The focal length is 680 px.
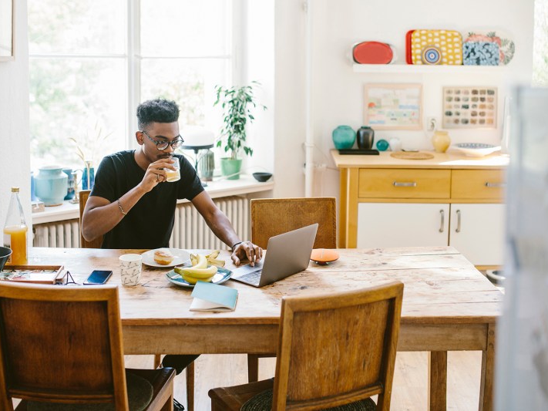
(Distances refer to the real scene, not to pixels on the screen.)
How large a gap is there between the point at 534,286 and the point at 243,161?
4.05m

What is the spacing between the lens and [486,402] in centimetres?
205

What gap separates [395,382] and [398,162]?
1392mm

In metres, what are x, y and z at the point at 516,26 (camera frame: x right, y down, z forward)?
(1.59, -1.17, 4.43)

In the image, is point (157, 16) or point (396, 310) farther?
point (157, 16)

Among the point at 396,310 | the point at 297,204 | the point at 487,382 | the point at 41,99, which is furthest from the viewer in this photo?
the point at 41,99

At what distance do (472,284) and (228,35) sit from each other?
2.75m

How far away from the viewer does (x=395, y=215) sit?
13.2 feet

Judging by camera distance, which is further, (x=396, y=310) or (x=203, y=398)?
(x=203, y=398)

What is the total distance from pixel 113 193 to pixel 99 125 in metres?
1.48

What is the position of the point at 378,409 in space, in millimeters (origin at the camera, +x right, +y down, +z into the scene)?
(285, 559, 1852)

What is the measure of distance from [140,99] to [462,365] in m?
2.39

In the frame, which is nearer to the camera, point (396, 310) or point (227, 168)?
point (396, 310)

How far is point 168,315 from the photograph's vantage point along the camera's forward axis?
185cm

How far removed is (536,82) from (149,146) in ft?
7.82

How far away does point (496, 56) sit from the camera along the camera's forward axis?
4.36 m

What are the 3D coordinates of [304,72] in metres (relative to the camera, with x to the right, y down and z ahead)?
(0.20, -0.84, 4.29)

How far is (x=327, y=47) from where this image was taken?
4.42m

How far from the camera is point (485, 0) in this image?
440 cm

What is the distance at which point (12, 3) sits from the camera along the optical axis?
2.60m

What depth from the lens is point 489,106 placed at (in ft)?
14.8

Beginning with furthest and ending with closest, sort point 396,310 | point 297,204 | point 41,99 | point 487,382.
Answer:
point 41,99, point 297,204, point 487,382, point 396,310

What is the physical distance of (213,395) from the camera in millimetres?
2050
